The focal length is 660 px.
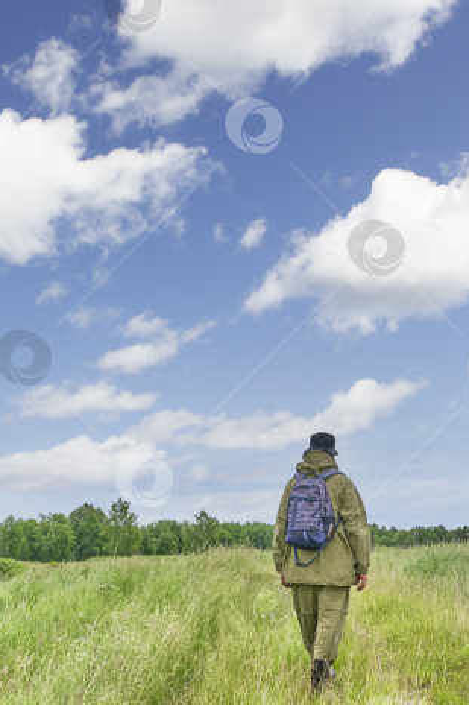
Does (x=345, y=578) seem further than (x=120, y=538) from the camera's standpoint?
No

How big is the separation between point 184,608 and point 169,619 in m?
1.26

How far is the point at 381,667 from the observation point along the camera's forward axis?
22.6ft

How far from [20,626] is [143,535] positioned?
5712 cm

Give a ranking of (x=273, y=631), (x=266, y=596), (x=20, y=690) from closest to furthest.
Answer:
1. (x=20, y=690)
2. (x=273, y=631)
3. (x=266, y=596)

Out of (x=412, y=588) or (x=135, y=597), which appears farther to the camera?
(x=412, y=588)

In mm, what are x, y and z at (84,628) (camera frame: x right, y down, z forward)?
(-1874, 3463, 8041)

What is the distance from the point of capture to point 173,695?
19.7 ft

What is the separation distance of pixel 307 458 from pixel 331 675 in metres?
2.16

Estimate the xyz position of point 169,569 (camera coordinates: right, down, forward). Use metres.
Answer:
(-1.30, 4.35, 12.92)

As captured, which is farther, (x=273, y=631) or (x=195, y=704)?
(x=273, y=631)

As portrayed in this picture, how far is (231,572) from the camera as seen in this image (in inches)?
578

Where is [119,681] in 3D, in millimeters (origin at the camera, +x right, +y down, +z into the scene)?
(-941, 2699, 5239)

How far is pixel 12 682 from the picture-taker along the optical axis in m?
5.60

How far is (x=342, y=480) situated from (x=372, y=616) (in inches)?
231

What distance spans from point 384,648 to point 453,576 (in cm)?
802

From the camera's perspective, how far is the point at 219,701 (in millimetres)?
5622

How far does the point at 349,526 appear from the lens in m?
6.62

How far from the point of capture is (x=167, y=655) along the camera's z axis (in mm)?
6426

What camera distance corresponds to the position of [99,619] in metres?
8.53

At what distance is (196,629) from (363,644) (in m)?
2.18

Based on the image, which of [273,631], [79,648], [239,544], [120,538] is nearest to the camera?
[79,648]

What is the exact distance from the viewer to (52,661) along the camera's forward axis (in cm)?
629
